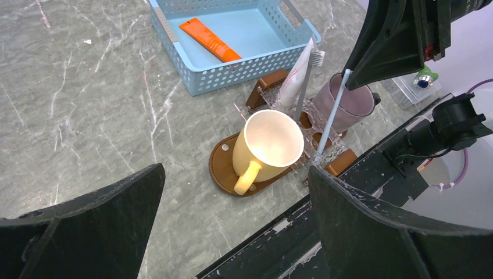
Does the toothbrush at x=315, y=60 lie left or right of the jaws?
right

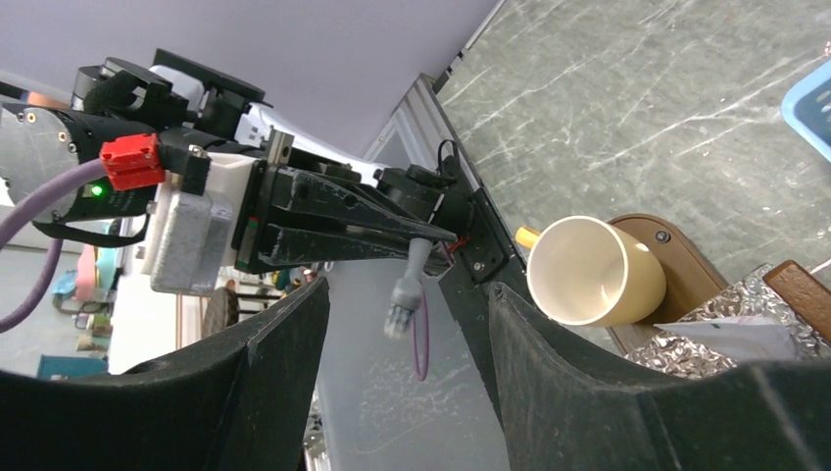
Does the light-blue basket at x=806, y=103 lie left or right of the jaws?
right

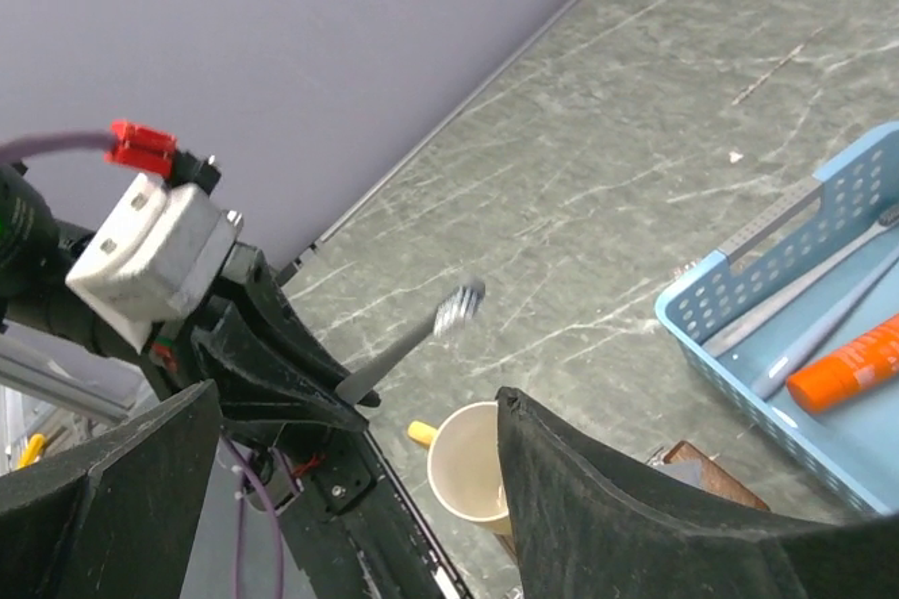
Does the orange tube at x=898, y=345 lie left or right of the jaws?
right

